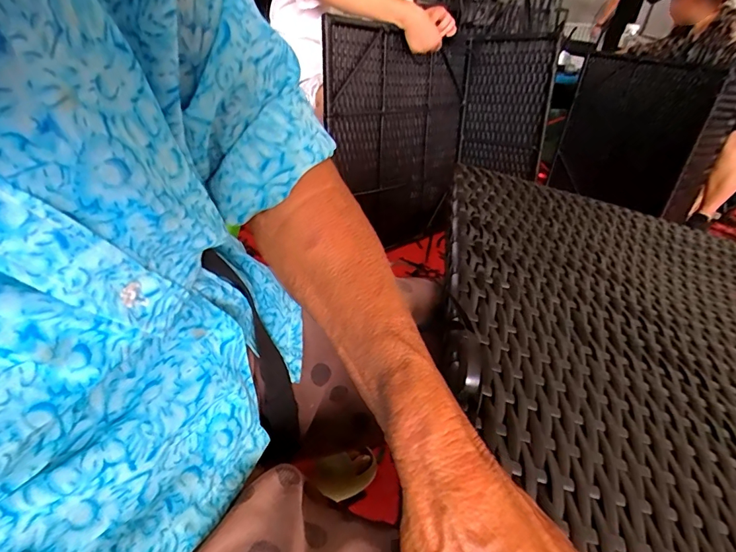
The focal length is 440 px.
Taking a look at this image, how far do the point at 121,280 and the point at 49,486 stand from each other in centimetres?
9.5

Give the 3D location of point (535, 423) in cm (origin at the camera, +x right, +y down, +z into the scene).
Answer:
(12.0, 10.6, 31.4)

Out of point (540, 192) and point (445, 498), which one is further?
point (540, 192)

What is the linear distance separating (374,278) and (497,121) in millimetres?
1365

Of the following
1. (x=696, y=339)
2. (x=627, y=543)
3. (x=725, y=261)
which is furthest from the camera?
(x=725, y=261)

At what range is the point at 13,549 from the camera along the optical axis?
186 mm

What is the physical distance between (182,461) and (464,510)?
0.546 feet

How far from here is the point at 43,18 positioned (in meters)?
0.139

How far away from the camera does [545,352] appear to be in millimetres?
372

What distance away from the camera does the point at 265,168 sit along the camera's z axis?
0.248 metres

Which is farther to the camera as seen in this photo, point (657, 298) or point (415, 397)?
point (657, 298)

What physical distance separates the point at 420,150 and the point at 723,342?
3.434ft

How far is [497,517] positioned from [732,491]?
10.48 inches

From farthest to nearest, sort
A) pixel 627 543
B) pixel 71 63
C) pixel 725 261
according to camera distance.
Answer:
pixel 725 261 → pixel 627 543 → pixel 71 63

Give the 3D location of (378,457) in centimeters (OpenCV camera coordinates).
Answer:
(1.7, 29.4, 71.1)

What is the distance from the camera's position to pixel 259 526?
0.817 ft

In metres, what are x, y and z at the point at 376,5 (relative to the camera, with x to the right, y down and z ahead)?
(0.025, -0.755, 1.225)

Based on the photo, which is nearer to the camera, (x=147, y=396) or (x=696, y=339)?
(x=147, y=396)

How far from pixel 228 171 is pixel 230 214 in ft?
0.083

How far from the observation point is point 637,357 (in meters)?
0.400

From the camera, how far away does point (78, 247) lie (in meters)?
0.161

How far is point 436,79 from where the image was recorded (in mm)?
1337

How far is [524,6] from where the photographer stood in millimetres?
1304
